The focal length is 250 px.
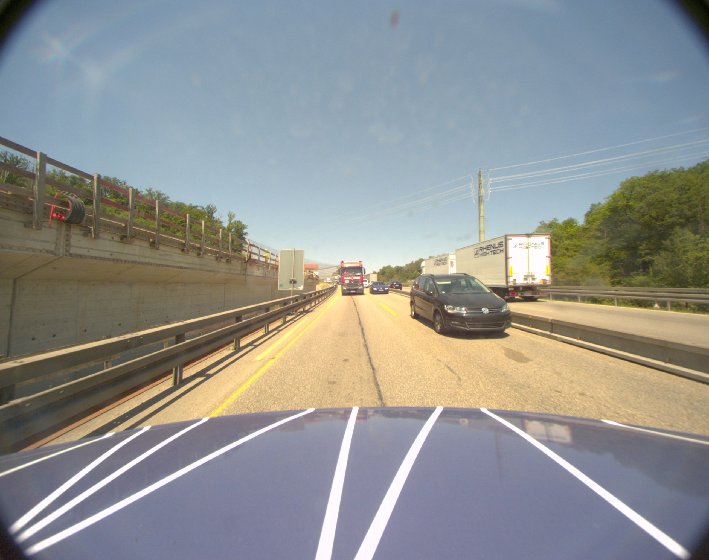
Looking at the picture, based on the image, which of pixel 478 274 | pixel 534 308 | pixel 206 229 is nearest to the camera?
pixel 206 229

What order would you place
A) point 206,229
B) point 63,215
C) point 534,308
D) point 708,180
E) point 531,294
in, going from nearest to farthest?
point 63,215
point 206,229
point 534,308
point 531,294
point 708,180

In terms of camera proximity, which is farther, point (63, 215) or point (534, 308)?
point (534, 308)

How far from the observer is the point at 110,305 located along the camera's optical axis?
326 inches

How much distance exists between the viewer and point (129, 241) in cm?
759

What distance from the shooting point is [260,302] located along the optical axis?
22.5m

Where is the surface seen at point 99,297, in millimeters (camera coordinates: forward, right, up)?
(7920, -8151, -468)

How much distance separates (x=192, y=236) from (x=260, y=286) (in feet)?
39.1

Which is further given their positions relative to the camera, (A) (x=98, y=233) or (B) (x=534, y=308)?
(B) (x=534, y=308)

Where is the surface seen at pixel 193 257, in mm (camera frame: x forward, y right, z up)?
(10996, -7185, 1096)

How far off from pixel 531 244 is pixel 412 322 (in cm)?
867

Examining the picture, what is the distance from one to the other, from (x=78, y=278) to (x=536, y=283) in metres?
18.4

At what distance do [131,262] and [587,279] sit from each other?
61952 millimetres

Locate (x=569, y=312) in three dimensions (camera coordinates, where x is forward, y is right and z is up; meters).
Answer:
(11.00, 9.44, -1.31)

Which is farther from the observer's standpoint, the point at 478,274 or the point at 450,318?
the point at 478,274

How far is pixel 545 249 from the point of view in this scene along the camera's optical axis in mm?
13117

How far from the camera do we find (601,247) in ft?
187

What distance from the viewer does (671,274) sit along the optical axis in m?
36.9

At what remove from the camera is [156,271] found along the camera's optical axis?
9.01 m

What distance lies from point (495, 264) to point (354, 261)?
17004 millimetres

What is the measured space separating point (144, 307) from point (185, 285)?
2.47 metres

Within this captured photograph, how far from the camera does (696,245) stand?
1338 inches

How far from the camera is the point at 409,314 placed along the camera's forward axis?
10482 mm
